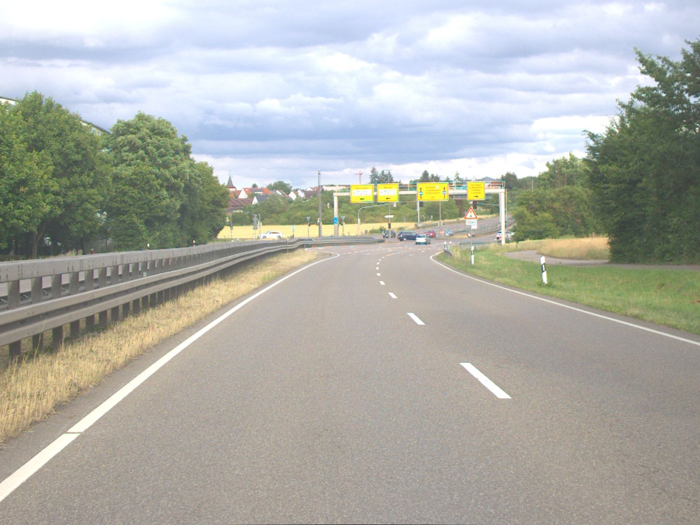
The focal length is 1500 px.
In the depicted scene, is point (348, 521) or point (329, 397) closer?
point (348, 521)

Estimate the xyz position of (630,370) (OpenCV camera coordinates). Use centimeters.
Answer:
(319, 122, 1706)

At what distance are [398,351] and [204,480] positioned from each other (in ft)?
34.8

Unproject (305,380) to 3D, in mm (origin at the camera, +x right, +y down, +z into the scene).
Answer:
(-470, 1230, 15669)

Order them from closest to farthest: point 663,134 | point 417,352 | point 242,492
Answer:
point 242,492, point 417,352, point 663,134

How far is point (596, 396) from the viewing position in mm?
14331

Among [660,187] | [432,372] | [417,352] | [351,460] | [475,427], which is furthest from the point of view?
[660,187]

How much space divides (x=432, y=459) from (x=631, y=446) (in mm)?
1587

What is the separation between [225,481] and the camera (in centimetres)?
926

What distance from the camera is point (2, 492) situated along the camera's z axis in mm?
8786

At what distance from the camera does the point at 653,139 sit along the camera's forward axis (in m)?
61.0

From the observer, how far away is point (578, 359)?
733 inches

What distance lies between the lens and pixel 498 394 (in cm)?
1442

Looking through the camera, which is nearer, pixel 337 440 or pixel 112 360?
pixel 337 440

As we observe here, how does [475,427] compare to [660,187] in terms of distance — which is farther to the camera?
[660,187]

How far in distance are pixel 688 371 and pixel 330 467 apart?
8226mm

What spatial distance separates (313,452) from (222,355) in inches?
335

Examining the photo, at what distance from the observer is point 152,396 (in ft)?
46.4

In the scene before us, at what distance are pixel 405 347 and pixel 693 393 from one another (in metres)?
6.23

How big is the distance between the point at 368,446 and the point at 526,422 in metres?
1.92

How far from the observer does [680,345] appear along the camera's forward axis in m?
20.9

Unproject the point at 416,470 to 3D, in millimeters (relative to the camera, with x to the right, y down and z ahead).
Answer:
(431, 1347, 9768)

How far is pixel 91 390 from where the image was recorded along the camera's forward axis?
14.2 meters
